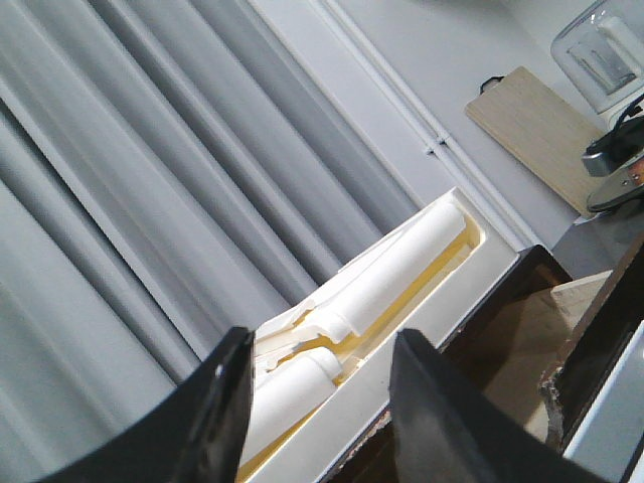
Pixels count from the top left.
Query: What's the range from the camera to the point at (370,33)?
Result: Roughly 1.190 m
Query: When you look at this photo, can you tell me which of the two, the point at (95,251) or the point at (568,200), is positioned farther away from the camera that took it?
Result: The point at (568,200)
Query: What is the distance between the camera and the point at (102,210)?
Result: Roughly 0.779 m
